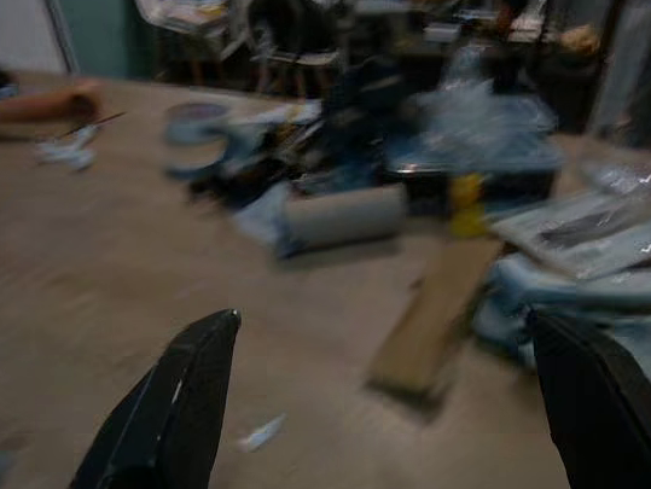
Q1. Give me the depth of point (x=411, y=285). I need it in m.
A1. About 0.373 m

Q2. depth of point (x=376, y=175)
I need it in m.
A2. About 0.426 m

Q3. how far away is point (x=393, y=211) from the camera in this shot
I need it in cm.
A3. About 39.3 cm

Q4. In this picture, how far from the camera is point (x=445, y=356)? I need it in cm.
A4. About 29.6 cm

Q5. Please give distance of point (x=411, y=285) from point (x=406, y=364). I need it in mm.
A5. About 103 mm

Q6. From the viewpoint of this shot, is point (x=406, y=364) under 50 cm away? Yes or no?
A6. Yes

